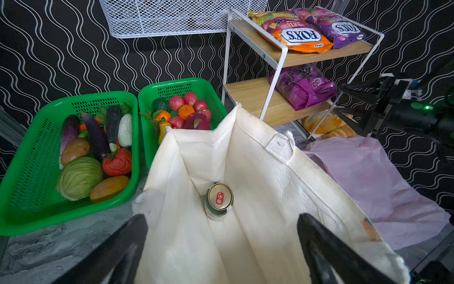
(1) distance gripper fingertips→the can?
Solution: Around 265 mm to the can.
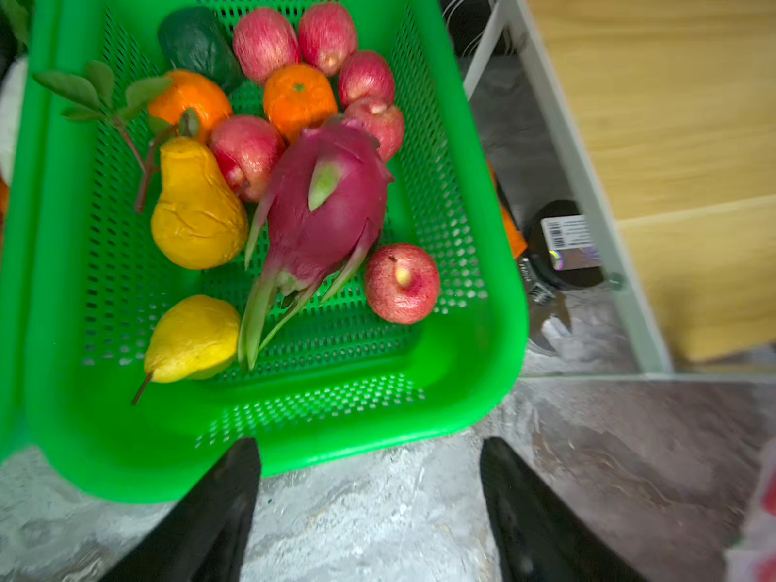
(2) distance gripper fingertips→the fruit basket near (106, 296)?
Solution: Around 189 mm to the fruit basket near (106, 296).
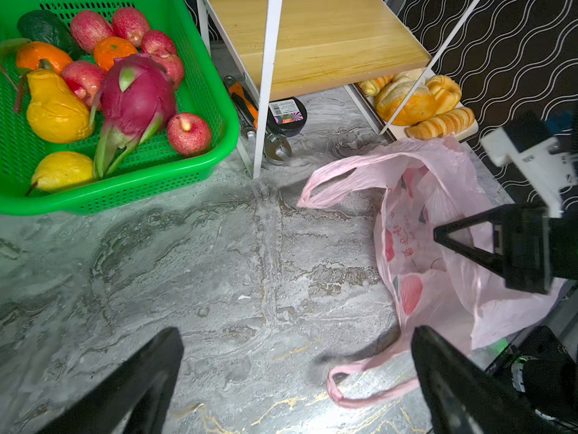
(3) distance gripper fingertips→the lemon?
Solution: Around 340 mm to the lemon.
